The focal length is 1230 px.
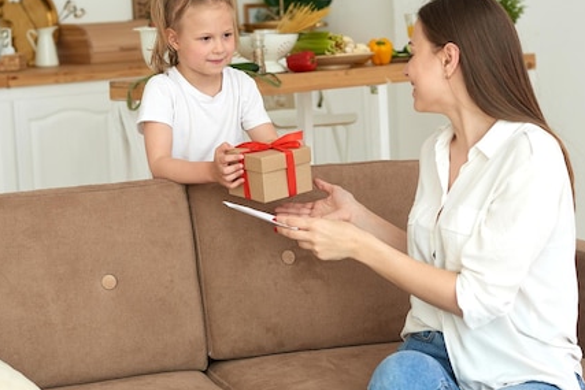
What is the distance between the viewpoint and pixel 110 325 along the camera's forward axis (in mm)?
2460

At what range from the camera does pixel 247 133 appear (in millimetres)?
2989

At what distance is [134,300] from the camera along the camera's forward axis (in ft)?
8.16

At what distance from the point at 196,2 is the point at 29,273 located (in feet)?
2.46

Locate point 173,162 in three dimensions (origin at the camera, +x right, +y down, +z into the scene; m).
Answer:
(-0.26, -0.07, 2.64)

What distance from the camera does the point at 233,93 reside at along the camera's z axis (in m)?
2.92

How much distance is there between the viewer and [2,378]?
82.3 inches

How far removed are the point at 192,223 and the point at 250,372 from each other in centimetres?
35

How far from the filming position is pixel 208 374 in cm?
255

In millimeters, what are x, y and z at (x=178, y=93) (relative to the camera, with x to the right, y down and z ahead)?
(-264, -235, 2840)

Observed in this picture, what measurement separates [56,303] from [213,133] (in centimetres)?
64

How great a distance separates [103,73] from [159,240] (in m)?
2.52

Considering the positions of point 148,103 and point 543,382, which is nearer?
point 543,382

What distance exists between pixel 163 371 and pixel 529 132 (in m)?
0.92

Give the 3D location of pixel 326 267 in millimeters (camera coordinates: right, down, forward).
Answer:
(73, 156, 2634)

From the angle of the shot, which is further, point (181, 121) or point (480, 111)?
point (181, 121)

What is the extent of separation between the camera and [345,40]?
4.19 meters

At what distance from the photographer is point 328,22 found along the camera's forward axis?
587 cm

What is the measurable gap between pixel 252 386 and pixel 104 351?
0.31m

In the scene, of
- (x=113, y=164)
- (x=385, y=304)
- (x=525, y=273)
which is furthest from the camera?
(x=113, y=164)

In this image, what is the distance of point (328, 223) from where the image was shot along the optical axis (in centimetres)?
213

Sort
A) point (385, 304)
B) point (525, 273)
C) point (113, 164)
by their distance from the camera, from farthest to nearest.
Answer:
point (113, 164)
point (385, 304)
point (525, 273)

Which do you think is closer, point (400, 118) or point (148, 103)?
point (148, 103)
